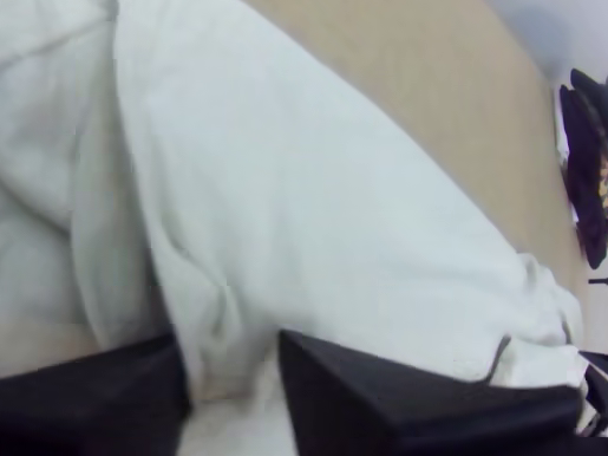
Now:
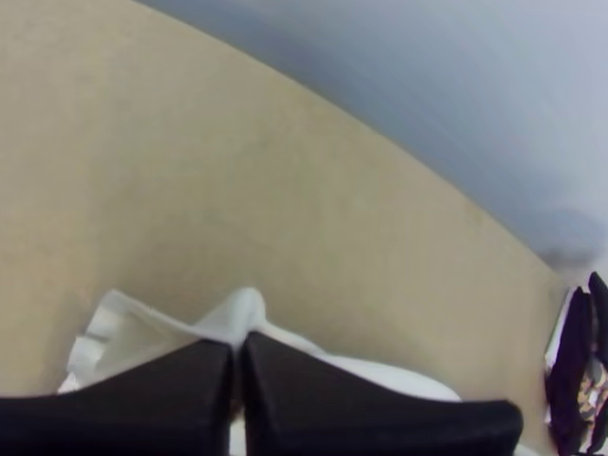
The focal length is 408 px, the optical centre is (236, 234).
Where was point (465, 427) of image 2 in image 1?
on the gripper
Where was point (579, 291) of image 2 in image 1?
[564, 88]
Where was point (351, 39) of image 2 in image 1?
out of view
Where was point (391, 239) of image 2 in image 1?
out of view
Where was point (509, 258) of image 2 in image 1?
[503, 37]
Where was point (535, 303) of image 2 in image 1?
[534, 91]
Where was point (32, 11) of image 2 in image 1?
out of view
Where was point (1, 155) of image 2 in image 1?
out of view
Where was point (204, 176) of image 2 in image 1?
out of view
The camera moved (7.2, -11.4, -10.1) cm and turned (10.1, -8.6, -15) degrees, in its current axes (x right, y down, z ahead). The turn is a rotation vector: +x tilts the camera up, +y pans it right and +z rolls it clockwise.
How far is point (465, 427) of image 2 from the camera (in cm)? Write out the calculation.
Same point in image 1: it moves with the camera, so can't triangulate
Estimated depth ≈ 3.8 cm
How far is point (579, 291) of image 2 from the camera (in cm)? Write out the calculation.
Same point in image 1: (564, 88)
Lens distortion: too large to triangulate
Estimated depth ≈ 55.6 cm
